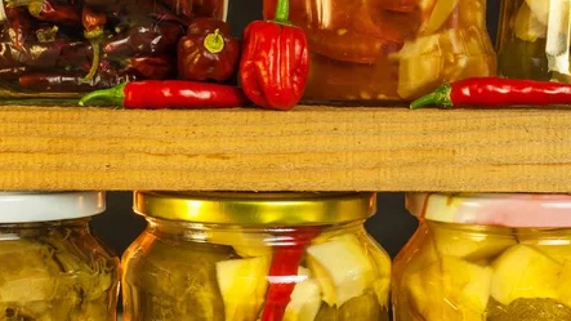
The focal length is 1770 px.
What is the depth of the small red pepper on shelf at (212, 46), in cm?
59.0
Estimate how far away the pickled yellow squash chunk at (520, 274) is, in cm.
56.9
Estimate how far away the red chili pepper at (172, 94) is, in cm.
58.0
